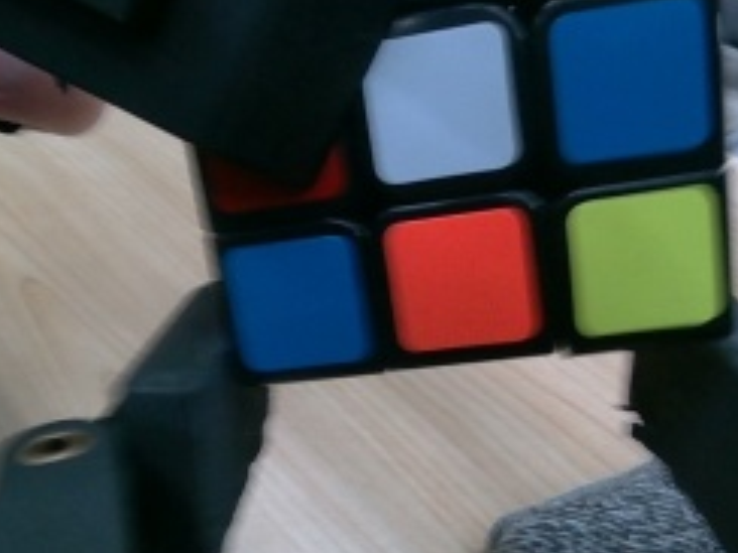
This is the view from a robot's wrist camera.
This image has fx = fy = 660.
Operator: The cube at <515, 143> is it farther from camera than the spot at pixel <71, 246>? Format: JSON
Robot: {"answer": false}
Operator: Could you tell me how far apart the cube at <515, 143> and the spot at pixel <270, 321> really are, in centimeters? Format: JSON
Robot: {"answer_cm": 2.8}
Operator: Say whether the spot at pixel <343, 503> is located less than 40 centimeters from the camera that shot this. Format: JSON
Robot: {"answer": true}
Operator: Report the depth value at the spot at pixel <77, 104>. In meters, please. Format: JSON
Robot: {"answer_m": 0.107}
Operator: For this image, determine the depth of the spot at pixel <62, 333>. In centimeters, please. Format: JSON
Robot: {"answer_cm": 23.4}
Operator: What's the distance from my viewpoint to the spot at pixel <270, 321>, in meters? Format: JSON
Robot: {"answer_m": 0.063}
